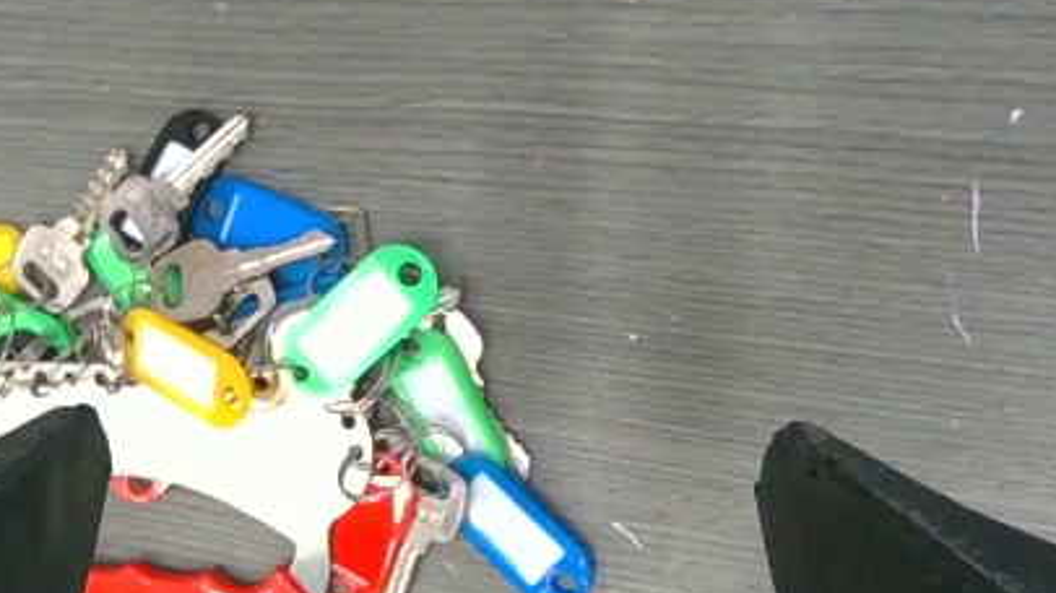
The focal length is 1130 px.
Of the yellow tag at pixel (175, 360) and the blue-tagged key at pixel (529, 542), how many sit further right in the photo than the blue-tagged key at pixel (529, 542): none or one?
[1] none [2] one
1
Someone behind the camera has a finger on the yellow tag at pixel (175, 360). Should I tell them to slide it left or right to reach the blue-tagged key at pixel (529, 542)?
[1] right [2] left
1
